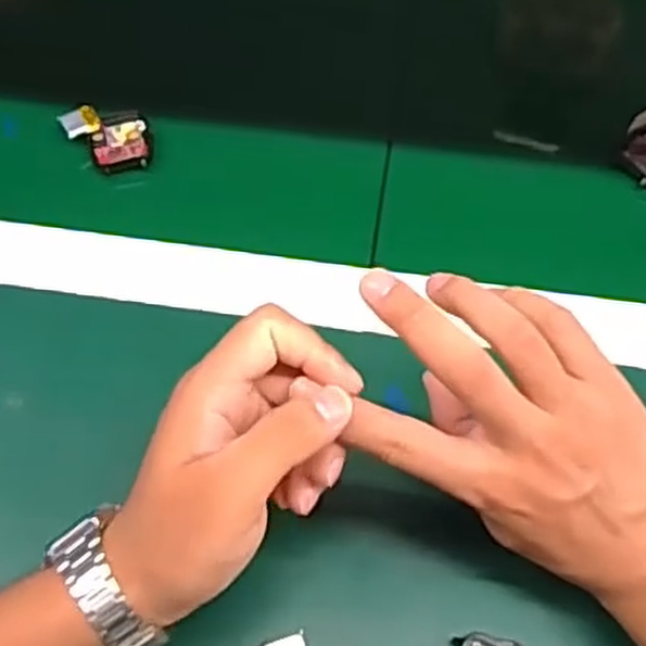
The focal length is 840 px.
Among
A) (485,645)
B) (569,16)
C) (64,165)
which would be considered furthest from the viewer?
(569,16)

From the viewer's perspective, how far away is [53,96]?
1339 millimetres

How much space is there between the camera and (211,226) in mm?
532

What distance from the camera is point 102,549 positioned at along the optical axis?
0.316 metres

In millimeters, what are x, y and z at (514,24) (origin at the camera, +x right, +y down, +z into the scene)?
(259, -404, 1117)

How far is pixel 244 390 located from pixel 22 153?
0.290m

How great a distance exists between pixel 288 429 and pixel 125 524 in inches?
2.83

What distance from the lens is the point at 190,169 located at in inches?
20.39

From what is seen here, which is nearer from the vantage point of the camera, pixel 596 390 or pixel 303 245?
pixel 596 390

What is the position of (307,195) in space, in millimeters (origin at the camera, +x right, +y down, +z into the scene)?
(-10, -82, 539)

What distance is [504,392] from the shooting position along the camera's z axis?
30.7 cm

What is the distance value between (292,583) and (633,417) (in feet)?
0.553

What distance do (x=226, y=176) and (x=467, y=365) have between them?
271mm

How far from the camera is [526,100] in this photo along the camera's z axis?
45.86 inches

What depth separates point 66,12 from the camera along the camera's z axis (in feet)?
4.187

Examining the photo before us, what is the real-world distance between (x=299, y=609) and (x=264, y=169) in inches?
10.62

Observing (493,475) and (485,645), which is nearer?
(493,475)

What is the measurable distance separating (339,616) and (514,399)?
0.468 ft

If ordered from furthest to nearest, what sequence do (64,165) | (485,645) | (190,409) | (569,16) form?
(569,16)
(64,165)
(485,645)
(190,409)

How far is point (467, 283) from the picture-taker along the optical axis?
13.03 inches

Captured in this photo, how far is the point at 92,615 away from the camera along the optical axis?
30.6 cm

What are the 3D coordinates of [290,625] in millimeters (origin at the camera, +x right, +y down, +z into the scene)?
(-14, 134, 379)

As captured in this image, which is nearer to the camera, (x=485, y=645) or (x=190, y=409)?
(x=190, y=409)
